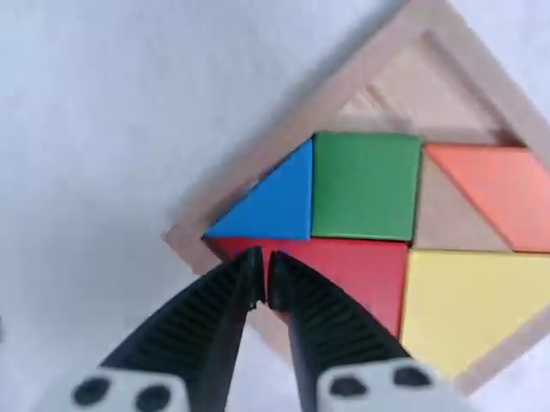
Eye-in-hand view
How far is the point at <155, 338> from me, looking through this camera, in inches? ~3.5 in
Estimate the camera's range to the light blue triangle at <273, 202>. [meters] ~0.128 m
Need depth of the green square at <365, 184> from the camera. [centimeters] ~12.6 cm
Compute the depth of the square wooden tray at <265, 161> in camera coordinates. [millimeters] ~128 mm
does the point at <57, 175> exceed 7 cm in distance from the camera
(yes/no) yes
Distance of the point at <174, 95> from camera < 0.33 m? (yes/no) yes
